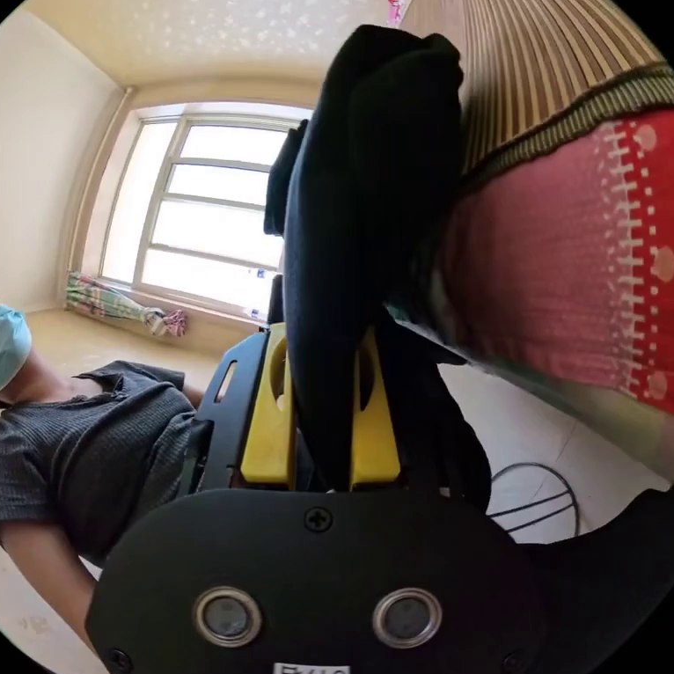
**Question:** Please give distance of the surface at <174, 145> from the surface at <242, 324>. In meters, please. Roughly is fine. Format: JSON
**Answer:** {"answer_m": 1.9}

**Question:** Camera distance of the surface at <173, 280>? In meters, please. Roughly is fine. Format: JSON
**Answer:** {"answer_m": 1.8}

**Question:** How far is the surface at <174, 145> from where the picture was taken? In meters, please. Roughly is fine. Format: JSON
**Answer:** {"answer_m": 1.6}

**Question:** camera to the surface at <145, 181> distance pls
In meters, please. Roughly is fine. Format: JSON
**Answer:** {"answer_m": 1.6}

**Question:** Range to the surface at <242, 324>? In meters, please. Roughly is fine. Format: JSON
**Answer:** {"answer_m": 1.8}

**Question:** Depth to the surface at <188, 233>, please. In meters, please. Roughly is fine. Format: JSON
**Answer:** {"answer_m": 1.8}

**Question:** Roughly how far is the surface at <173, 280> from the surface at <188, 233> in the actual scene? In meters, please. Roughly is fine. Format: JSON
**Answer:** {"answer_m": 0.4}

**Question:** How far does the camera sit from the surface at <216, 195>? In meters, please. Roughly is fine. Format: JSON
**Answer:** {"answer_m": 1.7}

